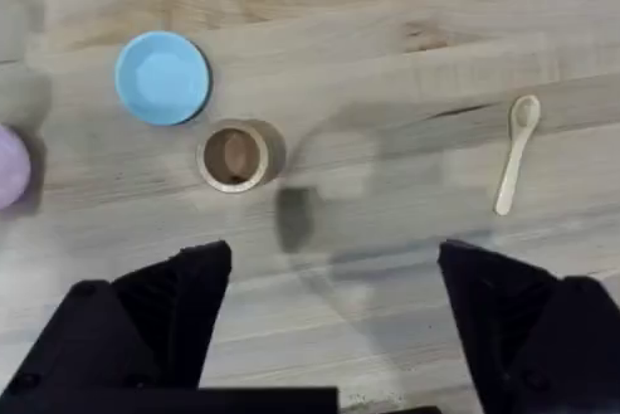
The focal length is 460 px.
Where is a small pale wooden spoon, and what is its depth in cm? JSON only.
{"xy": [514, 136], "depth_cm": 42.1}
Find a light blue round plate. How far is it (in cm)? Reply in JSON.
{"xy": [162, 77], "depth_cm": 40.2}
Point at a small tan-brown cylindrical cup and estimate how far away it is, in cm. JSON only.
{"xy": [233, 156], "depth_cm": 38.3}
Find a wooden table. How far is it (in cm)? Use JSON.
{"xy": [428, 329], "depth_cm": 44.2}
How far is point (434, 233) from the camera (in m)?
0.43
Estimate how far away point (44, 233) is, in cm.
41.8
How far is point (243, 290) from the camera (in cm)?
43.1
